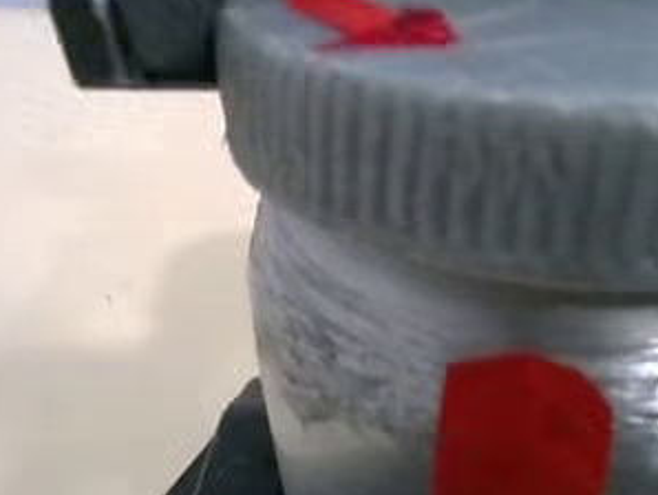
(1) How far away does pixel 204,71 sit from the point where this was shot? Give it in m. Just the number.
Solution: 0.066
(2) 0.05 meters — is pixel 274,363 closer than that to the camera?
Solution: no
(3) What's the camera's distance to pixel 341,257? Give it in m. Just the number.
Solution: 0.055
